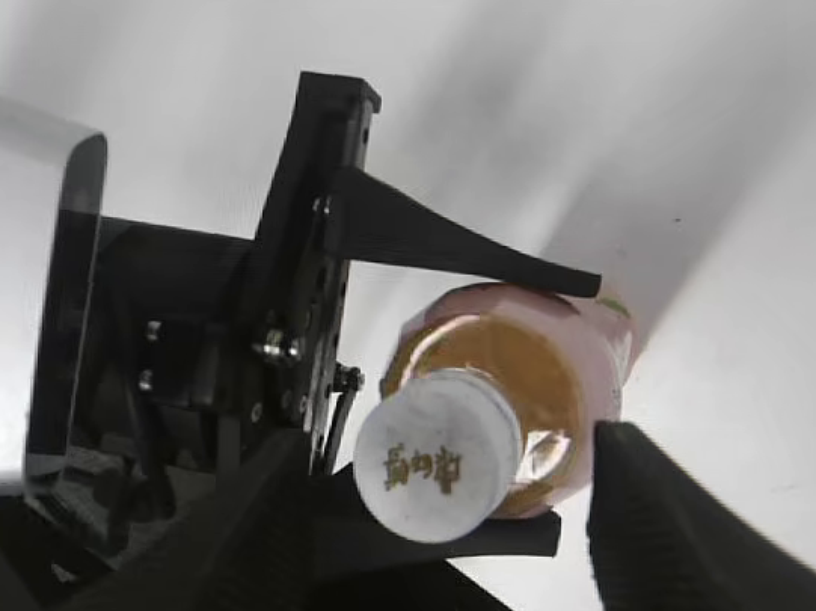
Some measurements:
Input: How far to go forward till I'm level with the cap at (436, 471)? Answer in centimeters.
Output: 1.3 centimeters
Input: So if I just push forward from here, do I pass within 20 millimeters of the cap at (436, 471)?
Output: yes
